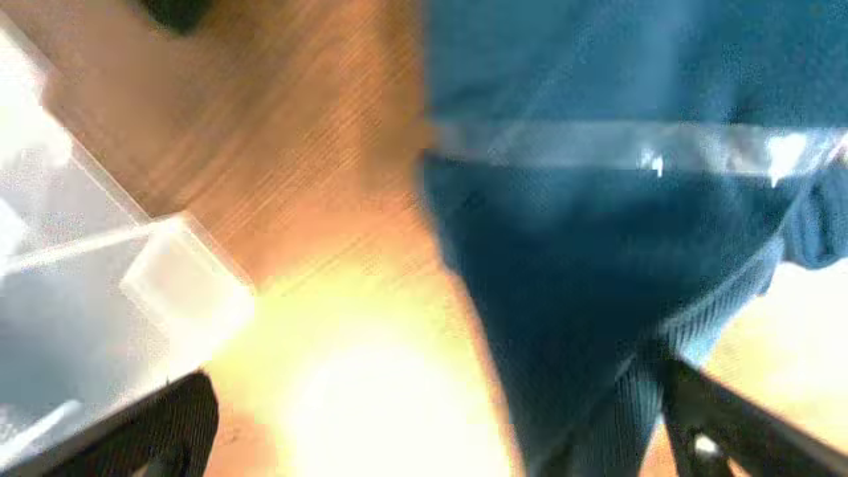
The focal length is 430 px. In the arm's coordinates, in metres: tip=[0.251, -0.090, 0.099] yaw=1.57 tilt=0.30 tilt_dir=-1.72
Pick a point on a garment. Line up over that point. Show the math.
Garment: at (551, 154)
Going straight down, the gripper lands at: (488, 238)
Gap right in the picture ≈ 0.021 m
Gap up in the picture ≈ 0.036 m
Picture right, in the arm's axes = (cos(yaw), sin(yaw)) = (cos(1.57), sin(1.57)) = (0.001, 1.000)
Picture up, in the arm's axes = (-sin(yaw), cos(yaw)) = (-1.000, 0.001)
Move = gap right · picture right + gap up · picture up = 0.021 · (0.001, 1.000) + 0.036 · (-1.000, 0.001) = (-0.036, 0.021) m
Goal = tip + move = (0.251, -0.090) + (-0.036, 0.021) = (0.215, -0.069) m
Distance to move = √((-0.036)² + 0.021²) = 0.042 m
Lined up before the move (within 0.02 m)? 0.042 ≥ 0.02, so no
